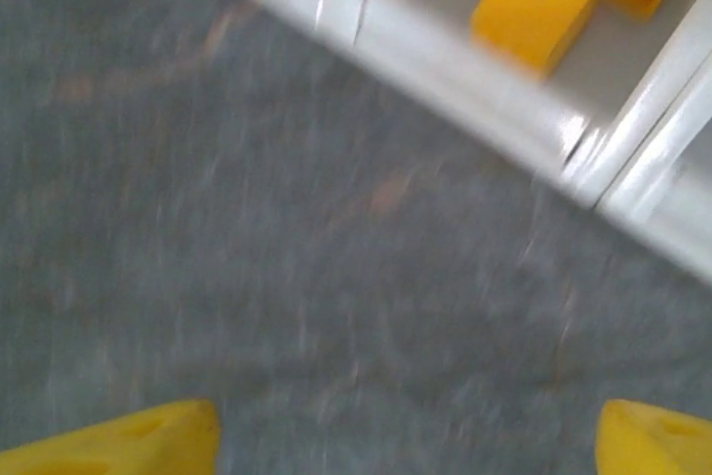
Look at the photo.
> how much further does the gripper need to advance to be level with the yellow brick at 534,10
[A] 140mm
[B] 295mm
[A]
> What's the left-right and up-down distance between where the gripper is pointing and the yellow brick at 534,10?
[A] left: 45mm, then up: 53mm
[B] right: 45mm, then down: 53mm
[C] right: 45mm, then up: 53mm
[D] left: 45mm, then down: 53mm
[C]
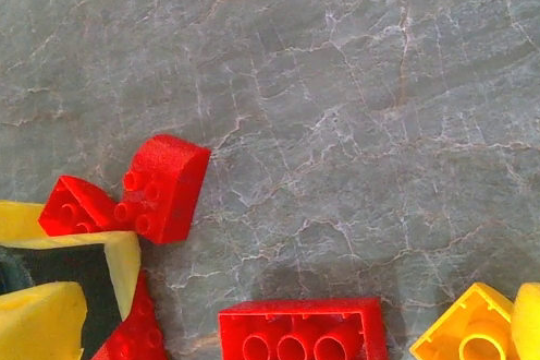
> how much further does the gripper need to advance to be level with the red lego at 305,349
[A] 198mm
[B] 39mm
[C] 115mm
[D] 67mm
[B]
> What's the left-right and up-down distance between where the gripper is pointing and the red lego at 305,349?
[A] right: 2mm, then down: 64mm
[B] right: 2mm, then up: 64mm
[A]
